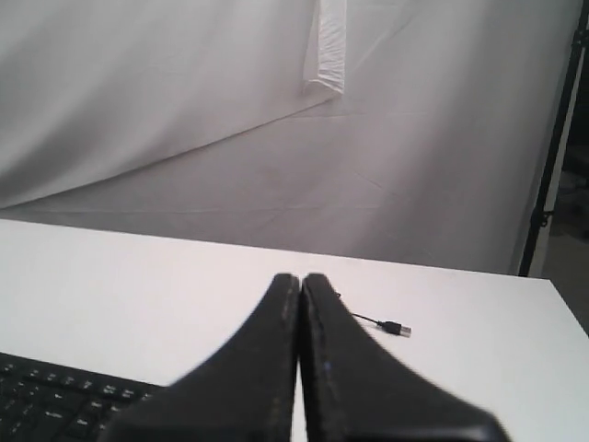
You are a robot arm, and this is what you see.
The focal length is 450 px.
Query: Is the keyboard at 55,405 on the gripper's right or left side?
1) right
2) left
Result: 2)
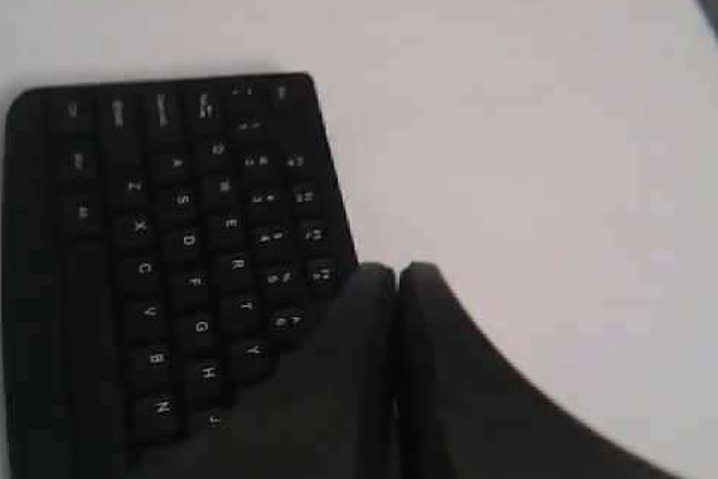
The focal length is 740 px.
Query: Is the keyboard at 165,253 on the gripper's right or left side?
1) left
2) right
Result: 1)
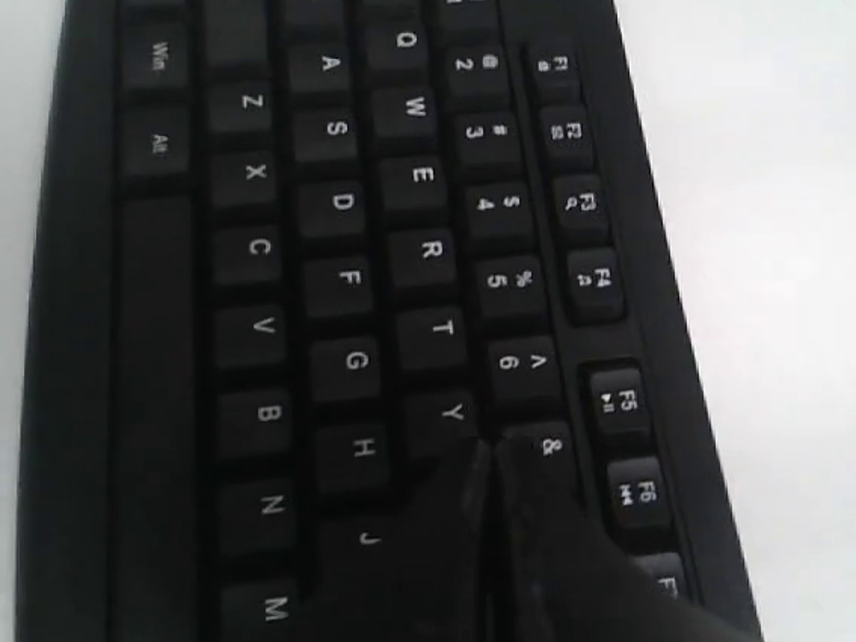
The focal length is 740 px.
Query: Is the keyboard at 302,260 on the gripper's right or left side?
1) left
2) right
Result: 1)
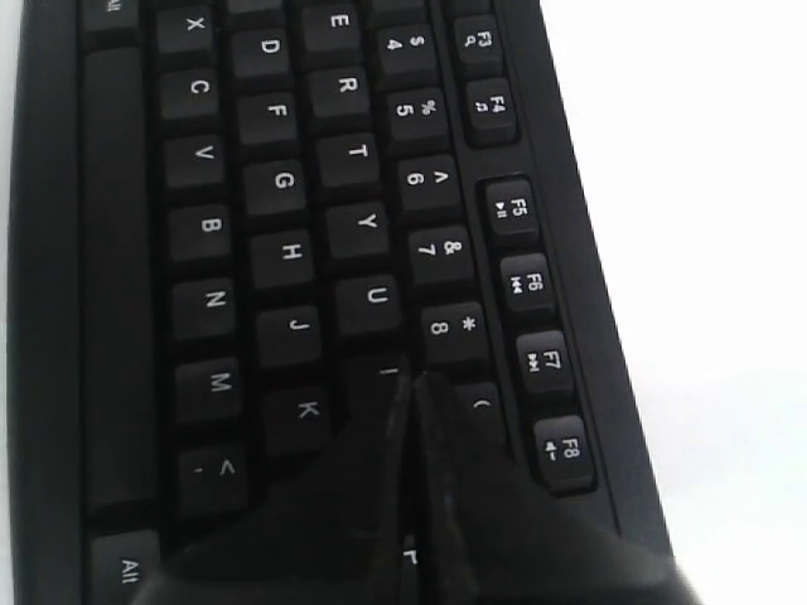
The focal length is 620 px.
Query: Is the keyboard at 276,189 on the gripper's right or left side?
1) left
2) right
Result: 1)
